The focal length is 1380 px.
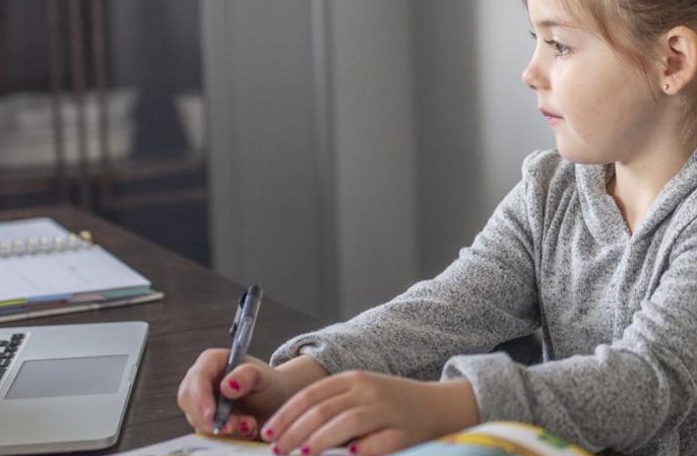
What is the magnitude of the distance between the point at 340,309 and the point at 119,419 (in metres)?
2.16

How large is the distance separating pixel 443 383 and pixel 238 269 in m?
2.17

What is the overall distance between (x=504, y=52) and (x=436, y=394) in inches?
75.9

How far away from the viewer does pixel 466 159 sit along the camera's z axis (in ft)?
9.74

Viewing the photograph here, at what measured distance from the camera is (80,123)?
9.47 feet

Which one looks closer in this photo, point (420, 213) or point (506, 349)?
point (506, 349)

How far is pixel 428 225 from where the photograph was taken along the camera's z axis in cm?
316

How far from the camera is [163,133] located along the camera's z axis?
2.97 metres

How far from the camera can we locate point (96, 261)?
1.57 metres

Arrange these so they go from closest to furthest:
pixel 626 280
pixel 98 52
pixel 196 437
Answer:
pixel 196 437 → pixel 626 280 → pixel 98 52

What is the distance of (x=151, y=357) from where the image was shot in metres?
1.23

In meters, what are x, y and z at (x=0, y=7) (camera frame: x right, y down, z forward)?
(-0.71, -0.45, 2.76)

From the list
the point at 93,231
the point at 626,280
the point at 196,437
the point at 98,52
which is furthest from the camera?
the point at 98,52

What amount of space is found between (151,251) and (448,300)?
55 cm

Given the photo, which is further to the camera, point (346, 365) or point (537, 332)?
point (537, 332)

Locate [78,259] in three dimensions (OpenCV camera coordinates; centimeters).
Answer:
(-31, 4, 158)

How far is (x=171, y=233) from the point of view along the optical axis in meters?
3.03

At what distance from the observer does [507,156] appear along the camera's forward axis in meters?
2.80

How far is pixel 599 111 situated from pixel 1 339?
1.87 feet

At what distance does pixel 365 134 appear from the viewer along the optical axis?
313 centimetres

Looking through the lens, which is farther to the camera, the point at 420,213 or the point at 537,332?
the point at 420,213

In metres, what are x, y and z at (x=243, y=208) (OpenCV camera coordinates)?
(-0.23, -0.04, 3.06)

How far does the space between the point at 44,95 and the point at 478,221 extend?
951mm
